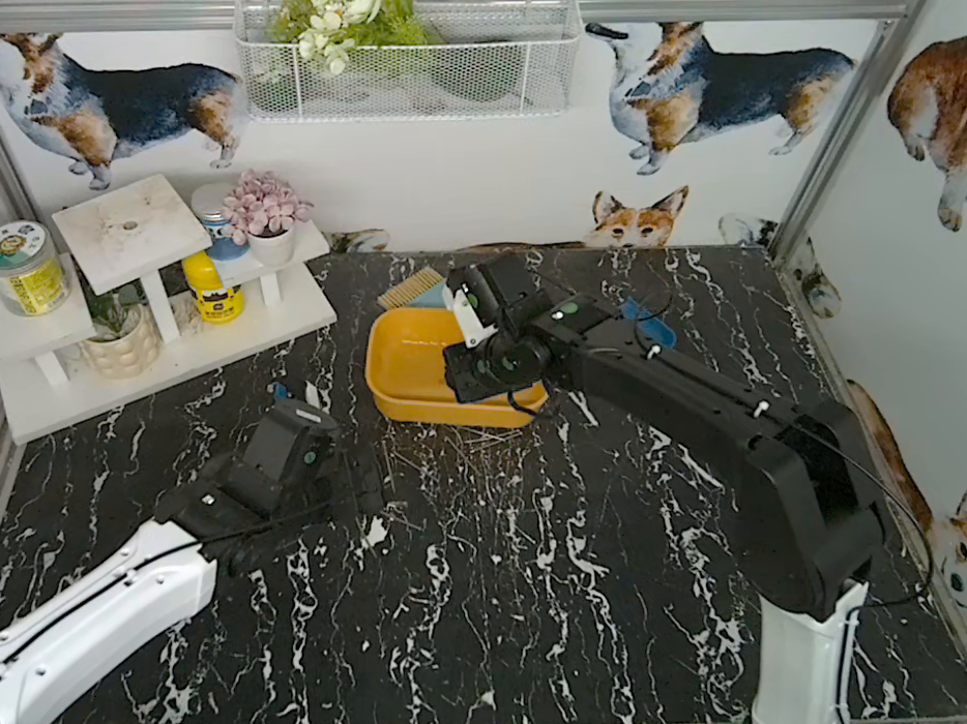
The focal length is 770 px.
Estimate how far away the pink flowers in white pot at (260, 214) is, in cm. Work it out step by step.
Opposite edges: (228, 194), (293, 235)
Real size ≈ 9.4 cm
Size in pixels = √((293 - 228)² + (235 - 194)²) = 77 px
Depth = focal length · real size / size in pixels = 770 · 9.4 / 77 = 94.0 cm
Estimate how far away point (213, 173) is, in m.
1.141
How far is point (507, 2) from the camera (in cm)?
93.2
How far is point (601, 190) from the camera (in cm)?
120.7
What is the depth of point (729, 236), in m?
1.276
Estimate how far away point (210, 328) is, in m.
1.129
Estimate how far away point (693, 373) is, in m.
0.589
